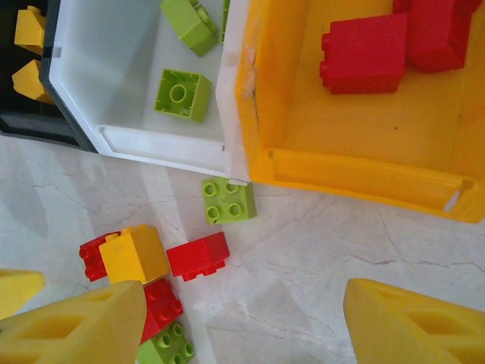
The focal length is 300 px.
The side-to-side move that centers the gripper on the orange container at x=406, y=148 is 4 inches right.
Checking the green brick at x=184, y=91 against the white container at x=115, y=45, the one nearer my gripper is the green brick.
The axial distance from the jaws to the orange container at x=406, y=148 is 4 inches.
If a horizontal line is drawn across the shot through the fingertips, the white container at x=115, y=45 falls above it.
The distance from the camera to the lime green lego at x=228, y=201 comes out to 8 inches.
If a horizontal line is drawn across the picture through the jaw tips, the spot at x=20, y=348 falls below it.
